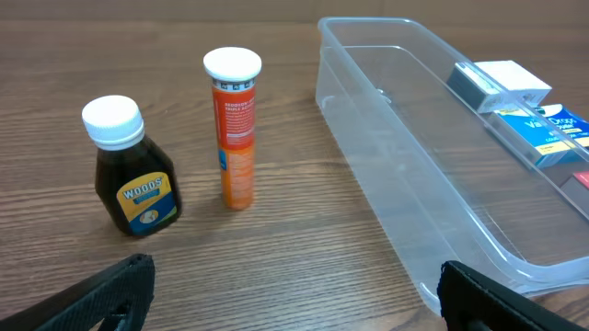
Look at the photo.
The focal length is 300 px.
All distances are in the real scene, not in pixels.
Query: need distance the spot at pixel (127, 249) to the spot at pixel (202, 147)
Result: 12.4 centimeters
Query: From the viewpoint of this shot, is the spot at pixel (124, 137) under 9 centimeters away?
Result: no
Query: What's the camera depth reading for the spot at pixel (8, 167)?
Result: 26.9 centimeters
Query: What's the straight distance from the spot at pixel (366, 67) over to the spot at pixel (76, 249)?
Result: 35.4 centimeters
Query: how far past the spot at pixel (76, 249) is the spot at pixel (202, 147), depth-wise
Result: 8.9 centimeters
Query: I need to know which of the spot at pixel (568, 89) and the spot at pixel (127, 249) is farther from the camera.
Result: the spot at pixel (568, 89)
